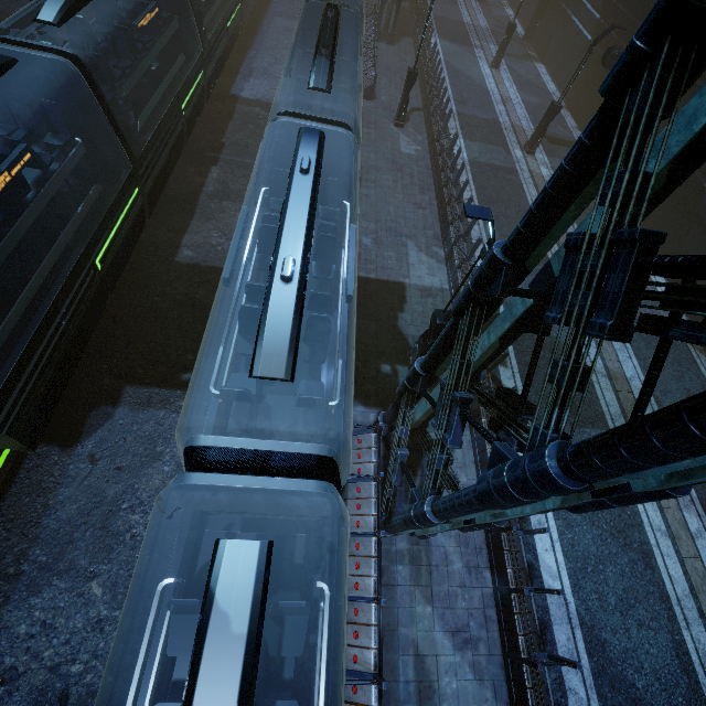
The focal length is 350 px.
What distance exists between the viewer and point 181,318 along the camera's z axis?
11938 mm

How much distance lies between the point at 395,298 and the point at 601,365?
7.87 metres

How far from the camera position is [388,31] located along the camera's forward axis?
23.5 meters

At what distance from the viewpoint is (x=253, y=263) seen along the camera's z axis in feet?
29.0

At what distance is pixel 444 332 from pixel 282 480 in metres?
3.42

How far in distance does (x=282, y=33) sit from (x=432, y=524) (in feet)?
105

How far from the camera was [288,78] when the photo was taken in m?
21.5

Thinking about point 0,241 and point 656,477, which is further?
point 0,241

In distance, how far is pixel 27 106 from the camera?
912 centimetres

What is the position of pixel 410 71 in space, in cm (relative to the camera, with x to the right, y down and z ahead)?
(273, -1329, 1664)

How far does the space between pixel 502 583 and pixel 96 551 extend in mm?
9584

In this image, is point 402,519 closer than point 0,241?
Yes

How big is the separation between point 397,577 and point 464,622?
176cm

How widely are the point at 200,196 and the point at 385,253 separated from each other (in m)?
8.35

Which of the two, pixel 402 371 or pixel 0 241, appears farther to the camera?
pixel 402 371

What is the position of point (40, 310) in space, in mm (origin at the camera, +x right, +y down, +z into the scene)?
(-6904, -938, 7793)

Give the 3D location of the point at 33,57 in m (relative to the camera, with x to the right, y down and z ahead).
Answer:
(-7.44, -6.88, 8.23)

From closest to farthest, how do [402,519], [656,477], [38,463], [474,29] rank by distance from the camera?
[656,477] < [402,519] < [38,463] < [474,29]

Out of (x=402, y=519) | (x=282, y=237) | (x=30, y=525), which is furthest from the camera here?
(x=30, y=525)

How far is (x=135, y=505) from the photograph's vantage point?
8.98 meters

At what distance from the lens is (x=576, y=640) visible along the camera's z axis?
8250 millimetres

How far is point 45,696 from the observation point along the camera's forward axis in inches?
279

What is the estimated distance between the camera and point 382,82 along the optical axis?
69.3 ft
